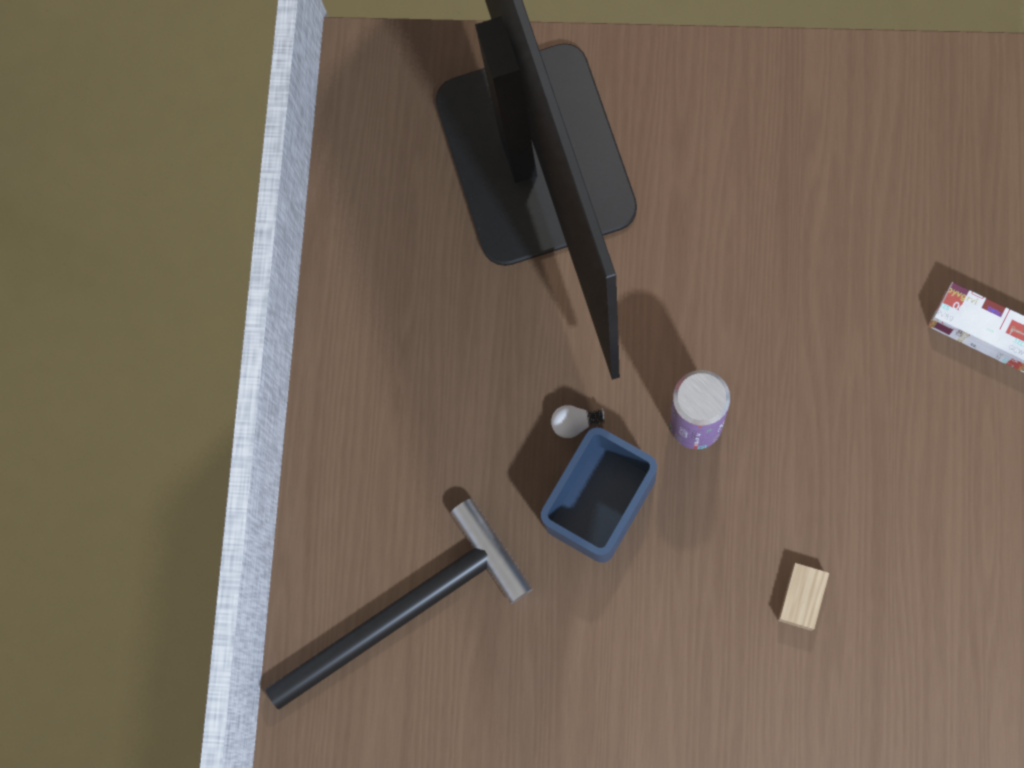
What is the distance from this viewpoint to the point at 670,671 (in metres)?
1.52

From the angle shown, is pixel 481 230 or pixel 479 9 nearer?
pixel 481 230

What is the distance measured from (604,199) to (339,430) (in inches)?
14.49

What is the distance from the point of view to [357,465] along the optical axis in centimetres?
158.9

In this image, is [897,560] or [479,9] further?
[479,9]

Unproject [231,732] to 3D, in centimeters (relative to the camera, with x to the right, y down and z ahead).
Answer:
(-26.3, 32.6, 144.3)

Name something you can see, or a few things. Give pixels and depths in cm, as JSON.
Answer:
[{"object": "monitor", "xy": [515, 171], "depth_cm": 160.0}, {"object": "bulb", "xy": [574, 420], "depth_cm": 155.0}]

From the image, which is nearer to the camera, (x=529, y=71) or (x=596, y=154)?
(x=529, y=71)

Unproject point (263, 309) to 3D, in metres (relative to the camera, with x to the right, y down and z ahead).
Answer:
(-0.243, -0.073, 1.508)

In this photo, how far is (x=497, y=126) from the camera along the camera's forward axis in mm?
1648

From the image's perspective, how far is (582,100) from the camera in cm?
164.7

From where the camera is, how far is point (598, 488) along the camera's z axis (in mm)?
1561

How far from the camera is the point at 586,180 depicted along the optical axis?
1627 mm

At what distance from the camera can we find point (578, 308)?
5.274 ft

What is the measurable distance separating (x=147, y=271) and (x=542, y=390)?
122.2 centimetres

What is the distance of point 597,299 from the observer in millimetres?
1333

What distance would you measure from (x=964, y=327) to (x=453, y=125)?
1.874ft

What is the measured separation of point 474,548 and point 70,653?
3.874 feet
